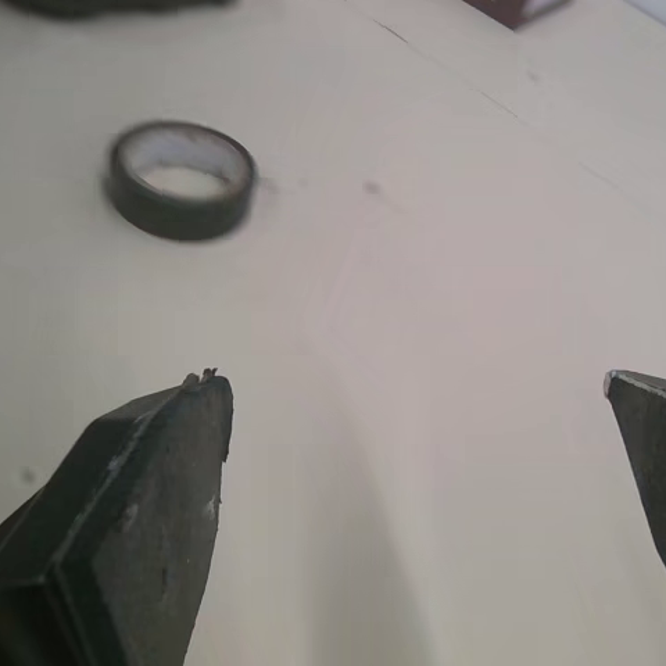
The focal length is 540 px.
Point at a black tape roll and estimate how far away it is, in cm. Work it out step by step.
Position in the image: (154, 151)
Opposite edges: (110, 169), (251, 192)
Size in pixels = sqrt((251 - 110)^2 + (192 - 169)^2) = 143 px
Actual size: about 4.8 cm
Depth = focal length * actual size / size in pixels = 540 * 4.8 / 143 = 18.1 cm
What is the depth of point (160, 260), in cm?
18.1
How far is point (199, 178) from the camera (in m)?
0.20
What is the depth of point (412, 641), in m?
0.13
